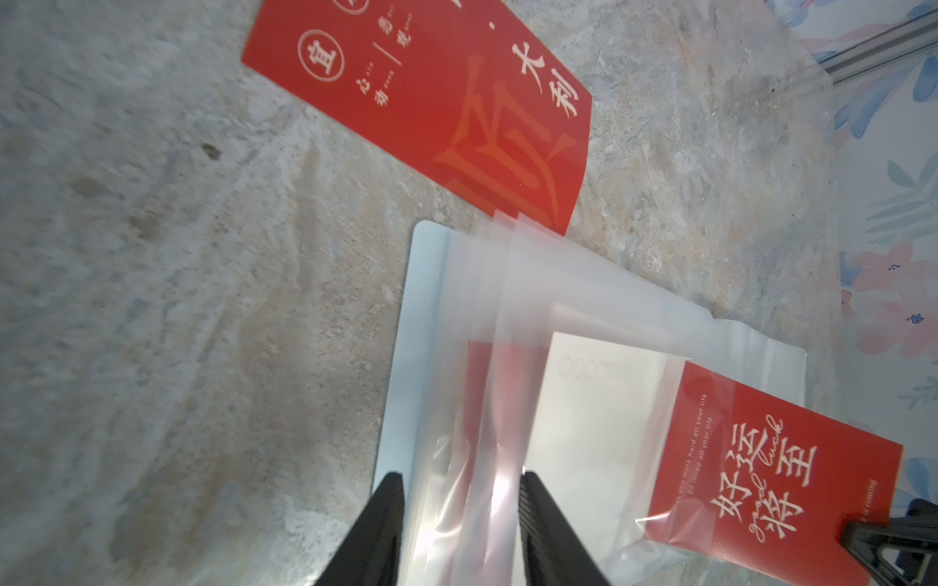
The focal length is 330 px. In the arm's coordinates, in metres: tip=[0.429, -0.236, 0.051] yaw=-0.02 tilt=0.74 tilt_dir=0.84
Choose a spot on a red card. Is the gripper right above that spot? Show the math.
Red card: at (435, 76)
Where the gripper would land: (417, 446)
Offset right in the picture ≈ 0.003 m
Offset up in the picture ≈ 0.134 m
Picture right, in the arm's axes = (cos(yaw), sin(yaw)) = (cos(-0.02), sin(-0.02)) = (1.000, -0.020)
Picture up, in the arm's axes = (-sin(yaw), cos(yaw)) = (0.020, 1.000)
Move = offset right · picture right + offset up · picture up = 0.003 · (1.000, -0.020) + 0.134 · (0.020, 1.000) = (0.006, 0.134) m
Target = tip + move = (0.429, -0.236) + (0.006, 0.134) = (0.435, -0.102) m
Length of the move = √(0.006² + 0.134²) = 0.134 m
Lined up (within 0.02 m)? 0.134 ≥ 0.02, so no
